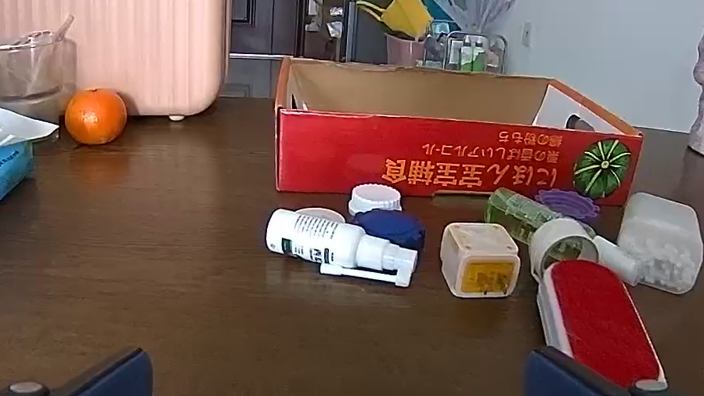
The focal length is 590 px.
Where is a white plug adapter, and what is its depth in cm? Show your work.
Pixel: (478, 259)
Edges: (441, 260), (520, 260)
Apparent size = 520 − 441 = 79 px
Actual size ≈ 5.0 cm
Depth = focal length × actual size / apparent size = 590 × 5.0 / 79 = 37.3 cm
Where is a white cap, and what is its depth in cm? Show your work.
Pixel: (375, 199)
Edges: (349, 200), (401, 195)
Apparent size = √((401 − 349)² + (200 − 195)²) = 52 px
Actual size ≈ 4.0 cm
Depth = focal length × actual size / apparent size = 590 × 4.0 / 52 = 45.4 cm
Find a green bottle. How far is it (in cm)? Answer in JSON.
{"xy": [520, 208], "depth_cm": 41.5}
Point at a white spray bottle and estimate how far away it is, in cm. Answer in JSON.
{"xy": [324, 244], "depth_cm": 36.5}
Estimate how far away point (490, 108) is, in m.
0.69
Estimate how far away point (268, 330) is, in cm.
31.2
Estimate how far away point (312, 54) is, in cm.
443.3
